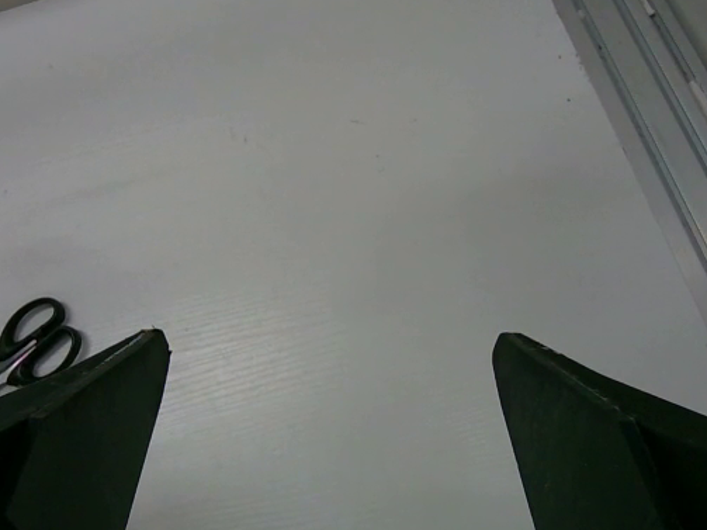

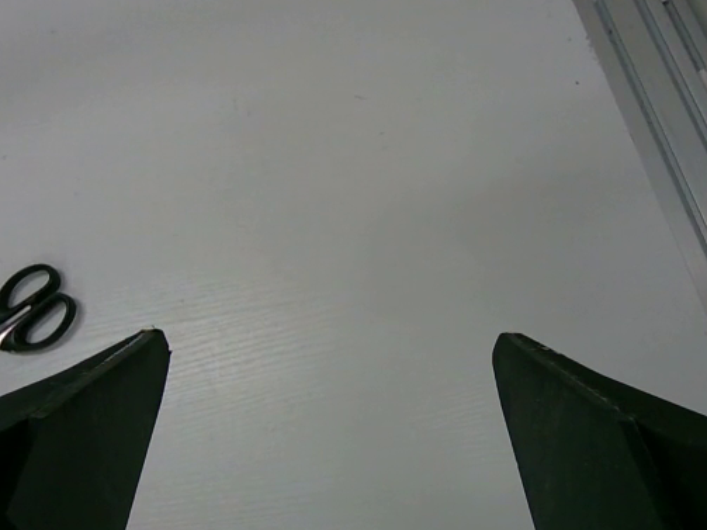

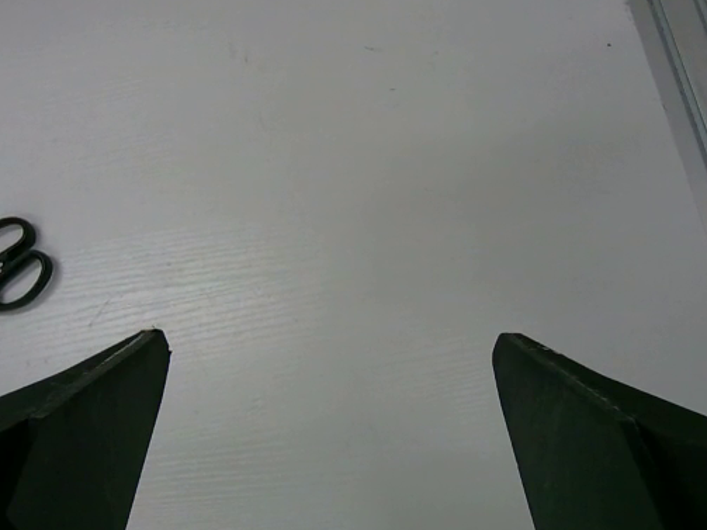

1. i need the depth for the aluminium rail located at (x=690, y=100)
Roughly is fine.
About 367 mm
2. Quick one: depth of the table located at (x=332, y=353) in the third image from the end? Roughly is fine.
About 369 mm
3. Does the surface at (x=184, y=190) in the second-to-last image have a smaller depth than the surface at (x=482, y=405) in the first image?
No
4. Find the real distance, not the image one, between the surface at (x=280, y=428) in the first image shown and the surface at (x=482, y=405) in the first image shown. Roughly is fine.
About 129 mm
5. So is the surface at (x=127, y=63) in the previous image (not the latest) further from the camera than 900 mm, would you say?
No
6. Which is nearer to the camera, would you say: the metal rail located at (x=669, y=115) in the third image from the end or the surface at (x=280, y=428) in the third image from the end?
The surface at (x=280, y=428) in the third image from the end
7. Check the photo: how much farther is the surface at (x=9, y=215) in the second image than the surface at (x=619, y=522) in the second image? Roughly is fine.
About 340 mm
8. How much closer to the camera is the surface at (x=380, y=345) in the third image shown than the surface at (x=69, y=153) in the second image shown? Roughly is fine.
108 mm
